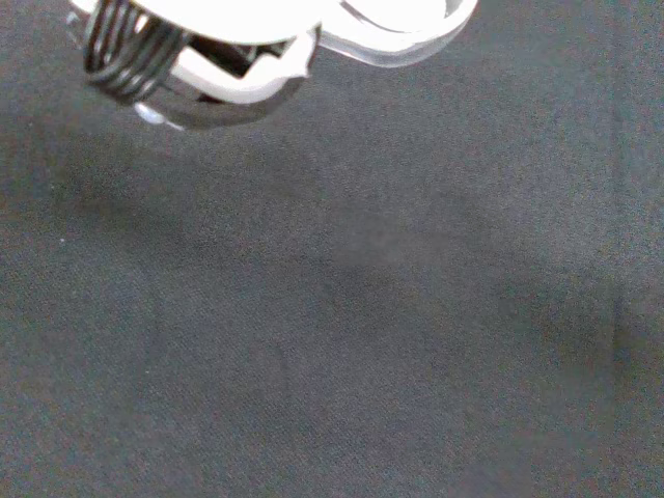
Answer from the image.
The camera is 15.4cm above the table.
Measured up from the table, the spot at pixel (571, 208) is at 0.0cm.
